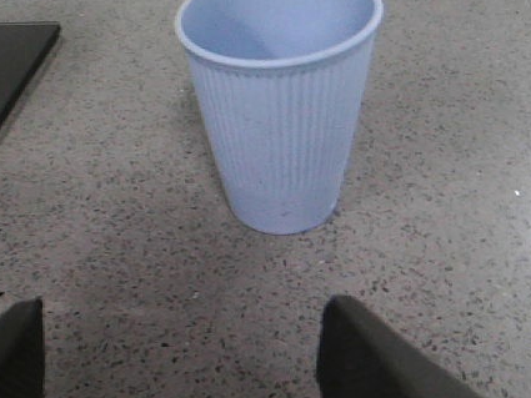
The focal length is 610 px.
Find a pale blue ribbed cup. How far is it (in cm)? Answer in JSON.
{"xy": [277, 36], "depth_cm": 29.0}
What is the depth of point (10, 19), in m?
0.52
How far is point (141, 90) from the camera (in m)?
0.42
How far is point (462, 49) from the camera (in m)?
0.40
